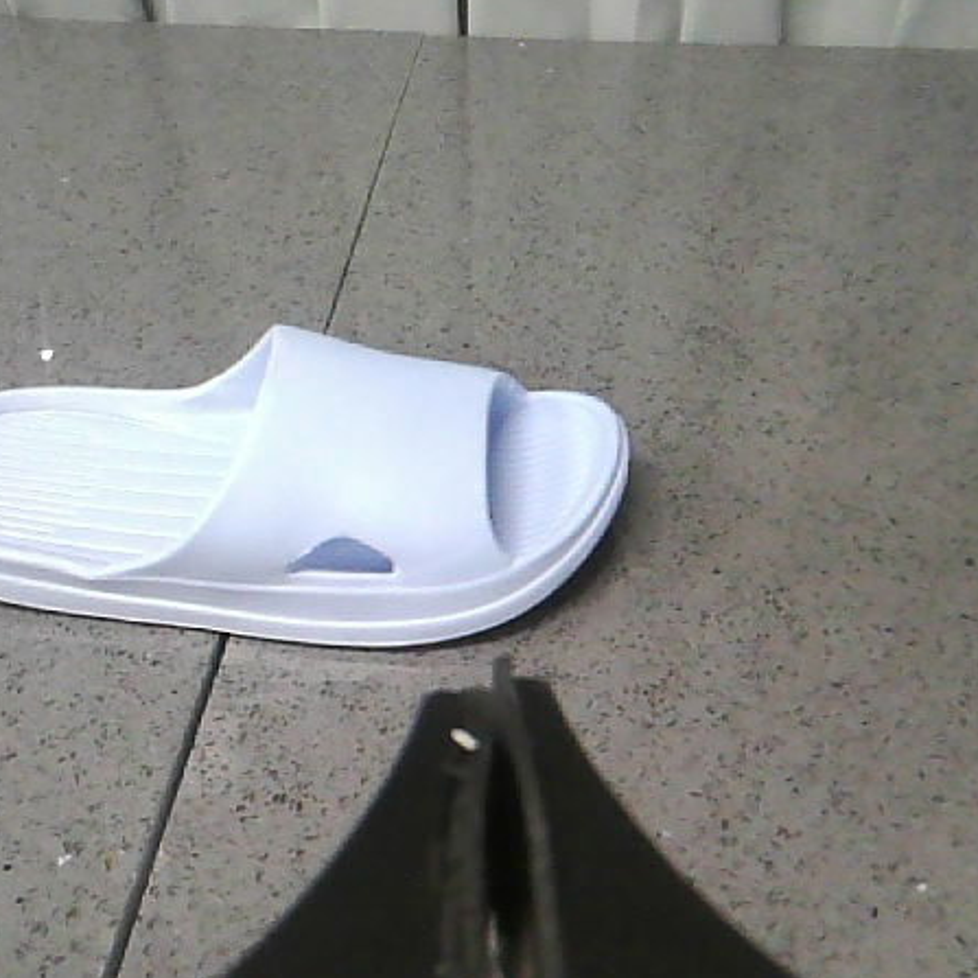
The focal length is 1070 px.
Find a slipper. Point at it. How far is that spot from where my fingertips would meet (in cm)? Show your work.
Where the fingertips would meet: at (495, 771), depth ≈ 11.7 cm
Slipper: at (340, 491), depth ≈ 32.2 cm
Forward = object depth − fingertip depth = 32.2 − 11.7 = 20.5 cm
Right of the fingertips ≈ -4.1 cm
Down from the fingertips ≈ -2.7 cm
Distance = √(forward² + right² + down²) = √(20.5² + (-4.1)² + (-2.7)²) = 21.1 cm
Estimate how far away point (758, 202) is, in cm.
52.3
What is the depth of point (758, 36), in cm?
65.3
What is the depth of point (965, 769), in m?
0.302
